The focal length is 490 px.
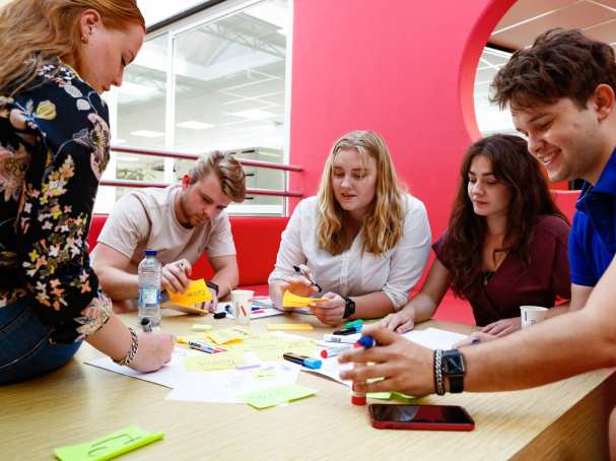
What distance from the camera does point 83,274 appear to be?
0.82m

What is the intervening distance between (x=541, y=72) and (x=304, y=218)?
3.34 feet

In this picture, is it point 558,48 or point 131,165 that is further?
point 131,165

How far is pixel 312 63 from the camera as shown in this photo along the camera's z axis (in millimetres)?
3656

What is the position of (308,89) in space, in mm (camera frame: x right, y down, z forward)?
(0, -1053, 3695)

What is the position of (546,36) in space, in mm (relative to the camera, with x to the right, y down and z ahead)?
(612, -499, 1266)

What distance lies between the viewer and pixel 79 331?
0.85 m

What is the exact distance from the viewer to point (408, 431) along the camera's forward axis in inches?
30.2

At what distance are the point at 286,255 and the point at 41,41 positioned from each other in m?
1.23

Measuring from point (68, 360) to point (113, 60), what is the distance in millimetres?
626

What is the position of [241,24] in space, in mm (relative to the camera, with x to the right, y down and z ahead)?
(-862, -2644, 6344)

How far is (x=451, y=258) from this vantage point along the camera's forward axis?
169 centimetres

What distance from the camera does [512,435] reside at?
2.49 feet

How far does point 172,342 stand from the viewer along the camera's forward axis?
1063mm

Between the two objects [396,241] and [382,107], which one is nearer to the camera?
[396,241]

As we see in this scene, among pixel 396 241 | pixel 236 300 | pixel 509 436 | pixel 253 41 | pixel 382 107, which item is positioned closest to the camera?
pixel 509 436

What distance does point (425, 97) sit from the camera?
2.85 metres

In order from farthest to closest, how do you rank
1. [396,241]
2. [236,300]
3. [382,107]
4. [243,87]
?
[243,87] → [382,107] → [396,241] → [236,300]

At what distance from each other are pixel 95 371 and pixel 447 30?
2501 mm

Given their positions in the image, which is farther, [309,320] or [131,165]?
[131,165]

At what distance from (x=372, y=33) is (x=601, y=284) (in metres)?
2.69

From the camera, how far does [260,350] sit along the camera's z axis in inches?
46.4

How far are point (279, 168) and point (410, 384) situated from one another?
2895 millimetres
